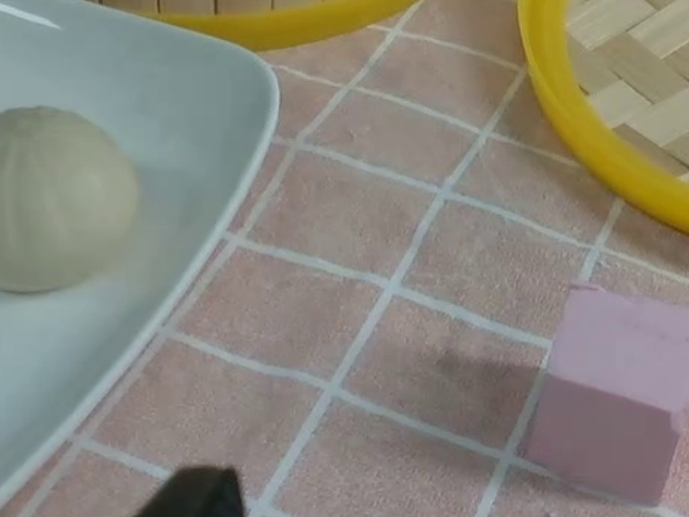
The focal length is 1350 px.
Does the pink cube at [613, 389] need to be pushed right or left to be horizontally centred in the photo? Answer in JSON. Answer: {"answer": "left"}
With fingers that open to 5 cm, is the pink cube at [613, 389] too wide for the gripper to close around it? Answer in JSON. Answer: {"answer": false}
